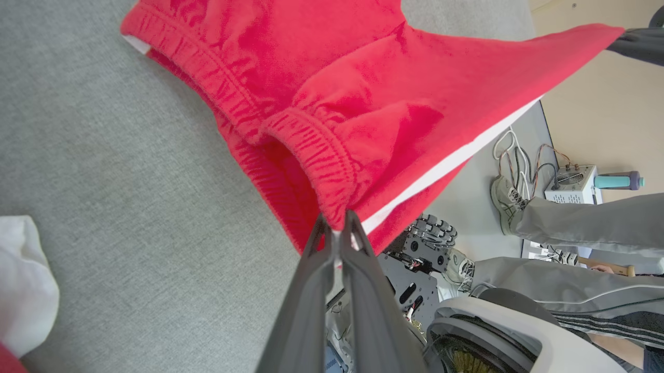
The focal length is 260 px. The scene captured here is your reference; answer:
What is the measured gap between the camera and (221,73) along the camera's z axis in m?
0.150

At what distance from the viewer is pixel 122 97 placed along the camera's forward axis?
0.490 feet

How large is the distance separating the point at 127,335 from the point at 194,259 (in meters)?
0.057

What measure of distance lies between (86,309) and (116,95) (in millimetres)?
126

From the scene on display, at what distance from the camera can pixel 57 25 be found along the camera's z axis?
0.446 ft

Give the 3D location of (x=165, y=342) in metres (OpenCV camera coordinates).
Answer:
(-0.106, 0.102, 0.158)

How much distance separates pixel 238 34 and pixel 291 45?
35 mm

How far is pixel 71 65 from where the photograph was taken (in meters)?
0.138

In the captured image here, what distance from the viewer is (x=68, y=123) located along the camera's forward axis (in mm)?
137

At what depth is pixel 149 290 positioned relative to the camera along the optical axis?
155mm

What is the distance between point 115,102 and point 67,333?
0.136 metres

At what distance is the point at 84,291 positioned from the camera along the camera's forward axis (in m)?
0.139

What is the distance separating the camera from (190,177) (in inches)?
6.56

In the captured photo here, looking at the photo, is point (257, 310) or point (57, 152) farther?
point (257, 310)

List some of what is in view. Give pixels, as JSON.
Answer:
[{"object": "elastic waistband", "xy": [312, 149]}]

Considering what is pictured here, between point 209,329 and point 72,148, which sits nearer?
point 72,148

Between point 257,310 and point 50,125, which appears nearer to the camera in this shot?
point 50,125

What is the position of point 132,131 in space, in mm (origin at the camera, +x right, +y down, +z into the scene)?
(-121, -31, 152)
